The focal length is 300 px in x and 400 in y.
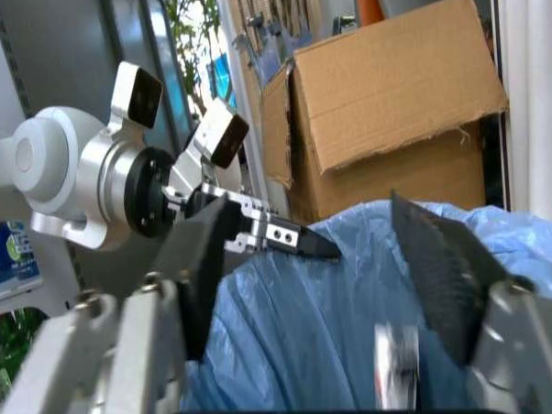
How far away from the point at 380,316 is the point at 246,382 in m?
0.12

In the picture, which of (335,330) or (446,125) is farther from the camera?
(446,125)

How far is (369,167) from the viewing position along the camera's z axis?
22.02 inches

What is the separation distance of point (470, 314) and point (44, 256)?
2.335 feet

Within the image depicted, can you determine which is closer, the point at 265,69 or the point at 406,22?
the point at 406,22

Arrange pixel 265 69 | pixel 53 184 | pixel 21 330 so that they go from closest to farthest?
pixel 53 184, pixel 21 330, pixel 265 69

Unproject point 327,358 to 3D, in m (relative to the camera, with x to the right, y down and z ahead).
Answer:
(0.044, 0.096, 0.249)

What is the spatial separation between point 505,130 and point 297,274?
480mm

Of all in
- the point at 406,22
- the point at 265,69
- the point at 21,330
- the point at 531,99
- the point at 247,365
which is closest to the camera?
the point at 247,365

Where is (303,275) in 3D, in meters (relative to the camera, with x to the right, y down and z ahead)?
(0.023, 0.044, 0.257)

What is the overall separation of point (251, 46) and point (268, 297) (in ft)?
3.27

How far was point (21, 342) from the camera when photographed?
637 mm

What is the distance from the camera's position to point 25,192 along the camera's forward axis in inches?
11.17

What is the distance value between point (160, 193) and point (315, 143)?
0.29 metres

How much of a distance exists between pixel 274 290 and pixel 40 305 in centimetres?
59.0

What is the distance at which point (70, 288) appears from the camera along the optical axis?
59.4 centimetres

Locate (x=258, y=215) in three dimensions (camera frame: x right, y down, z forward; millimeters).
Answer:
(-16, 6, 255)

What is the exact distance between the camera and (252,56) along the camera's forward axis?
3.576ft

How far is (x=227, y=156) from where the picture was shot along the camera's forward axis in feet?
0.93

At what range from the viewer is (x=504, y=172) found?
0.52 m

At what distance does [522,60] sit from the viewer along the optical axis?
0.45 meters

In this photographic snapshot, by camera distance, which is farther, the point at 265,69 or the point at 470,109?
the point at 265,69

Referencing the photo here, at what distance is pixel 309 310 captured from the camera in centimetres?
25.3
